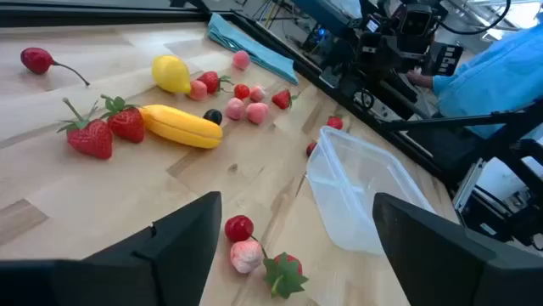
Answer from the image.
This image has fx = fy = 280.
Operator: If this photo were rotated 360 degrees, which side would the strawberries near 105,130 be on, left or right?
A) left B) right
Robot: A
Operator: Would at least one of these be false in the camera view: 'the strawberries near 105,130 is left of the gripper', 'the gripper is right of the strawberries near 105,130'?
A) no B) yes
Robot: A
Operator: Is there more horizontal room between the banana near 181,126 and the left edge of the photo than between it and the right edge?
A) no B) yes
Robot: A
